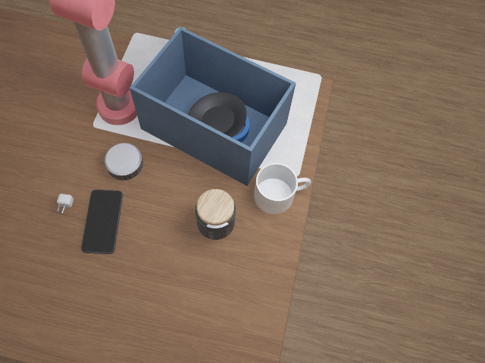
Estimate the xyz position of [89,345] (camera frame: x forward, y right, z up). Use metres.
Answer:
(0.996, -0.307, -0.332)

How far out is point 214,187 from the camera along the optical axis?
3.789 ft

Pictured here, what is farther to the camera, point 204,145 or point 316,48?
point 316,48

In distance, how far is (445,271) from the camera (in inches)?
67.72

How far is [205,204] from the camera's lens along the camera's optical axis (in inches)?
40.42

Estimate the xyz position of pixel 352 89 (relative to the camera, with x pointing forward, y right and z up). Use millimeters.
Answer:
(2032, 449, 378)

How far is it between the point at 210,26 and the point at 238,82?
106.2 cm

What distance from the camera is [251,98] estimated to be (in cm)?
121.4

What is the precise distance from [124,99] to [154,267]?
40.4 cm

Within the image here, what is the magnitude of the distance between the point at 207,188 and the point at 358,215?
32.45 inches

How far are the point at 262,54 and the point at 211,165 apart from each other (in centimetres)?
105.8

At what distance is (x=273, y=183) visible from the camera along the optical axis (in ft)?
3.81

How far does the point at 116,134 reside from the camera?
120.5 cm

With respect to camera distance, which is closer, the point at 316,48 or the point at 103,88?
the point at 103,88

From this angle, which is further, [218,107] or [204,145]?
[218,107]

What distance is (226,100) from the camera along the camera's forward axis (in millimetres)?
1206

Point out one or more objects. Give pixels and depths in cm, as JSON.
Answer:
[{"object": "phone", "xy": [102, 221], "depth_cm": 110.0}, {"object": "can", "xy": [123, 161], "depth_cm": 113.5}]

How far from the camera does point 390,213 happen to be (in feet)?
5.92
